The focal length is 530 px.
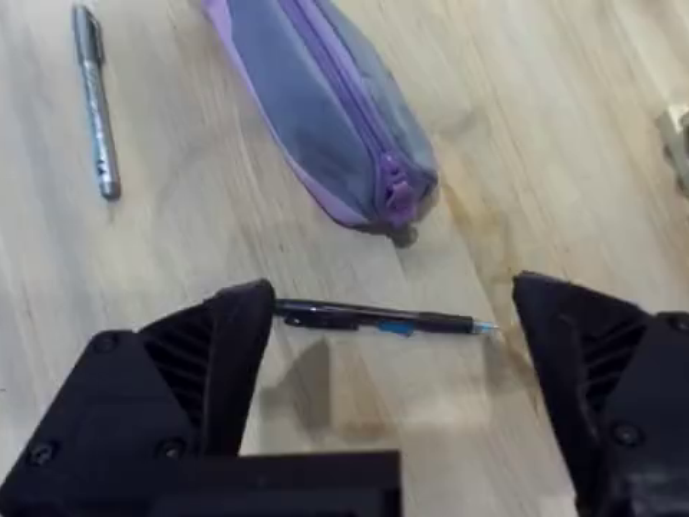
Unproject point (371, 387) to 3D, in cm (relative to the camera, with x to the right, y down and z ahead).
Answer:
(1.7, 8.1, 33.1)

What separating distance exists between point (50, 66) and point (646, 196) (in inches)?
16.72

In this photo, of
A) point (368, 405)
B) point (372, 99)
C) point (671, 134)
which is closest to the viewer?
point (372, 99)

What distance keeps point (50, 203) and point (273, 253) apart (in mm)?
149

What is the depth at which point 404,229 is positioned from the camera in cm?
35.1

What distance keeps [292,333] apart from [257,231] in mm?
71

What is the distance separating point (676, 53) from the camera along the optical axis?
0.37m

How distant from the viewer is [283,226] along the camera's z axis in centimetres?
35.3

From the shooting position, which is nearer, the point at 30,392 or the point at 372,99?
the point at 372,99

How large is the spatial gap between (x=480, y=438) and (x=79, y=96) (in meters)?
0.35

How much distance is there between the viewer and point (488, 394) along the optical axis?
327 millimetres

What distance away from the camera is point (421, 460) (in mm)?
321

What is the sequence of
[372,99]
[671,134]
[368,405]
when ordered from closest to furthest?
[372,99], [368,405], [671,134]

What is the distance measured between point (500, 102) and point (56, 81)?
30.9cm

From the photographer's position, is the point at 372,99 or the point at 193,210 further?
the point at 193,210

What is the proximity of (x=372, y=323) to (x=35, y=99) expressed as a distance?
0.28 meters

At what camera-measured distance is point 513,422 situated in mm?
323

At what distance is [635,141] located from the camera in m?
0.36

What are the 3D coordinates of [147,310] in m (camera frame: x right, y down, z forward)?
(-0.124, 0.033, 0.345)

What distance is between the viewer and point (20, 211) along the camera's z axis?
14.18 inches

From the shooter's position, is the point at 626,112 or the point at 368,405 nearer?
the point at 368,405

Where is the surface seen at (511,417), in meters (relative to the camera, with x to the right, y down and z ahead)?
(0.105, 0.100, 0.324)

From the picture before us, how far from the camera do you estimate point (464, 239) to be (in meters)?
0.35
